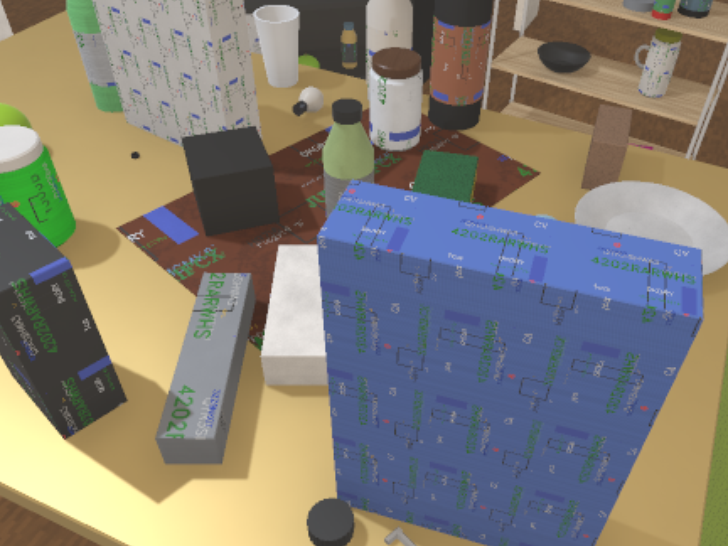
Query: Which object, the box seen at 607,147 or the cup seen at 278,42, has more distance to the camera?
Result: the cup
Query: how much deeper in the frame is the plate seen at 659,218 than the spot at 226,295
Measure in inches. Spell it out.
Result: six inches
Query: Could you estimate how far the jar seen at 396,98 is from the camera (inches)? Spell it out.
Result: thirty-five inches
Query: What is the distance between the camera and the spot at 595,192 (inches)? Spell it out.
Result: thirty-three inches
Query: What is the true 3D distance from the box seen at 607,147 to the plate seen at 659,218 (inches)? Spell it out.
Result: four inches
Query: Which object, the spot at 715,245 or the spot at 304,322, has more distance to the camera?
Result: the spot at 715,245
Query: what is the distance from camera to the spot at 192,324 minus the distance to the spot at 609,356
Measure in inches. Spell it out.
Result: twelve inches
